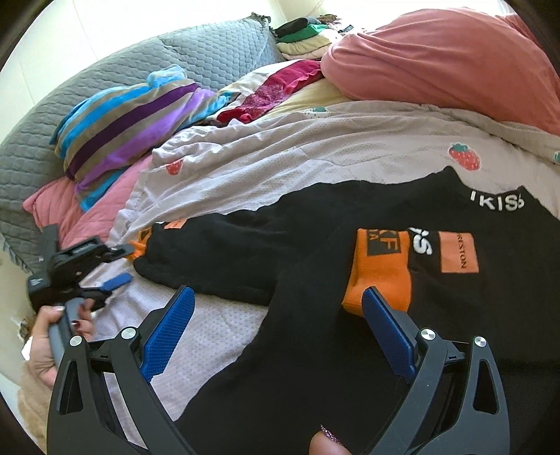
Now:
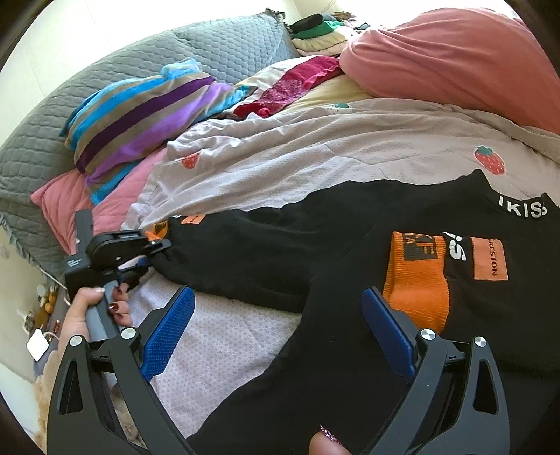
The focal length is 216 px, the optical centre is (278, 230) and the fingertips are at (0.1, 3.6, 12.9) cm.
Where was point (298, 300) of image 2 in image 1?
[267, 295]
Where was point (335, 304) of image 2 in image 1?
[300, 297]
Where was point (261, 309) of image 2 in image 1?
[236, 304]
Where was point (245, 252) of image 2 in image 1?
[221, 252]
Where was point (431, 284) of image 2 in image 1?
[393, 277]
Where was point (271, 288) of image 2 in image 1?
[244, 285]
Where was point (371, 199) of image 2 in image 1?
[340, 199]
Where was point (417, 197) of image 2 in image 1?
[385, 196]
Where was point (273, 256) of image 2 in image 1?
[246, 255]
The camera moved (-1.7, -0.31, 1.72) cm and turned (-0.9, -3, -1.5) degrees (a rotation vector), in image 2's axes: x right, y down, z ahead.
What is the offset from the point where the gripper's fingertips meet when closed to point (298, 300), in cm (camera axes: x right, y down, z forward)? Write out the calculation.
Same point in image 1: (267, 295)
Lens distortion: small
Without the rotation = (267, 295) rotated by (0.9, 3, 1.5) degrees = (277, 291)
Shift in x = 277 − 298 = -21 px
Pixels from centre = 277 − 278 = -1 px
Depth = (focal length × move right − pixels from centre × move ahead) / shift = (216 × (-1.7) − (-1) × 1.72) / (-21) = (-367.2 − (-1.72)) / (-21) = -365.48 / (-21) = 17.4 cm
Right of the camera ≈ 1.7 cm
Down from the camera ≈ 6.0 cm
Offset = (right, down, depth) − fingertips = (1.7, 6.0, 17.4) − (0.1, 3.6, 12.9) = (1.6, 2.4, 4.5) cm
Between the fingers? no
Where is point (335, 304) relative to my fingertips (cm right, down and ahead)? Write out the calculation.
Same point in image 1: (300, 297)
Lens distortion: too large to triangulate
Depth ≈ 14.4 cm
Right of the camera ≈ 4.1 cm
Down from the camera ≈ 5.3 cm
Offset = (right, down, depth) − fingertips = (4.1, 5.3, 14.4) − (0.1, 3.6, 12.9) = (4.0, 1.7, 1.5) cm
Between the fingers? no
